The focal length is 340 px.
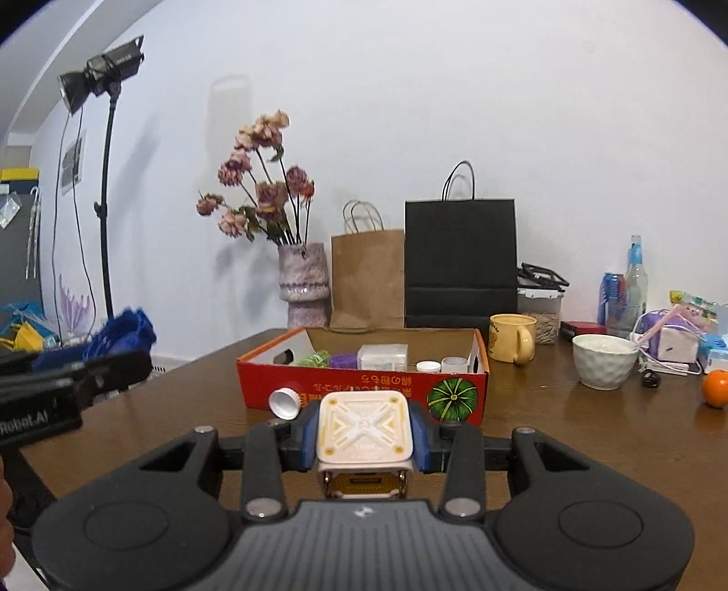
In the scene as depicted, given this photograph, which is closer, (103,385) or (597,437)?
(103,385)

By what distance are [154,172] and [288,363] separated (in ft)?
3.72

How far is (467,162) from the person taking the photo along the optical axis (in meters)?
0.75

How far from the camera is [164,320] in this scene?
121.5cm

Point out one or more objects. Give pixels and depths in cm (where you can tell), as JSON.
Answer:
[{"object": "white bowl", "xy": [603, 362], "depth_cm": 40.8}, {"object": "brown bag", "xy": [367, 277], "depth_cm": 83.6}, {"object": "red box", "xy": [364, 387]}, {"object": "yellow mug", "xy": [512, 339], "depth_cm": 58.1}, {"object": "blue lid", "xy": [123, 332], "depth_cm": 17.2}, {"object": "orange", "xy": [715, 388]}]

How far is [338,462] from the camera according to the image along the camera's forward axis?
101mm

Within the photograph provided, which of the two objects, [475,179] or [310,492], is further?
[475,179]

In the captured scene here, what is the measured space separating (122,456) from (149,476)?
37.9cm

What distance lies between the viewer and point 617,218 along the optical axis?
650 millimetres

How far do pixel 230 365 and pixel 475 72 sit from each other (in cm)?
94.7

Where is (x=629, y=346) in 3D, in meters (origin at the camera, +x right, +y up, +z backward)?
(0.441, -0.029, -0.440)

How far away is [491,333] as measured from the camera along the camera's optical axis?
62.7cm

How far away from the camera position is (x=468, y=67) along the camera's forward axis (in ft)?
2.21

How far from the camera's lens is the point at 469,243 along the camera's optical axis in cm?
69.8

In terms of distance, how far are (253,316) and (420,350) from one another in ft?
2.15

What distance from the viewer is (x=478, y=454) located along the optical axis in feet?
0.25

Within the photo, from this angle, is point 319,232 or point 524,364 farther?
point 319,232

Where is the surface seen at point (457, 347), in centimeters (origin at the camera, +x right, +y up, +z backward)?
(16.3, -3.2, -58.4)
